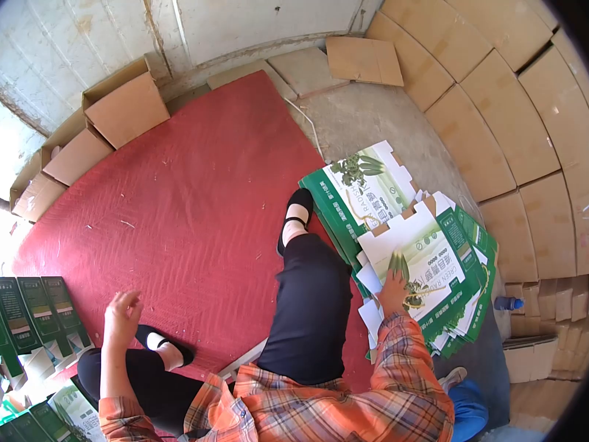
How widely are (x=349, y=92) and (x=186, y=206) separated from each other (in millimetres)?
886

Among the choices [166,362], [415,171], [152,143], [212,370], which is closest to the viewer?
[166,362]

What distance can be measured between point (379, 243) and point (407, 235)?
0.402ft

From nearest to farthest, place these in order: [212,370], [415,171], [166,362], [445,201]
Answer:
1. [166,362]
2. [212,370]
3. [445,201]
4. [415,171]

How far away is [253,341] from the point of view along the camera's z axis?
0.677 metres

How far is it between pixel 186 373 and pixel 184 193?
0.659 meters

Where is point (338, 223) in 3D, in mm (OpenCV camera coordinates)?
(150, 8, 764)

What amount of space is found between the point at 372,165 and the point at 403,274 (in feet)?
1.427

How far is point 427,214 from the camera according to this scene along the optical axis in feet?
2.566

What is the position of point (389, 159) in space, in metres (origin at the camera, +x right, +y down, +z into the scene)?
(0.406, -0.259, 0.875)

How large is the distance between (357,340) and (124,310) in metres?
0.741

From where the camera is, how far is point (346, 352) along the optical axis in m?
0.700

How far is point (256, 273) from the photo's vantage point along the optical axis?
71.9 centimetres

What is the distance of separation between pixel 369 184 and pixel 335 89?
50.1 cm

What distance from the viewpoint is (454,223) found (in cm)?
77.3

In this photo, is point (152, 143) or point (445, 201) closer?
point (152, 143)

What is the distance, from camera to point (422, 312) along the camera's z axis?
633mm

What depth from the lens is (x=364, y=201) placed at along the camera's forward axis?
800mm

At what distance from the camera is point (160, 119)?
26.14 inches

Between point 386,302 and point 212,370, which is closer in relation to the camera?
point 386,302

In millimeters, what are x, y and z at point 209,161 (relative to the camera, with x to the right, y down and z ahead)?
(-305, -215, 756)

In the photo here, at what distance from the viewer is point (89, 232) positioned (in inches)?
23.89
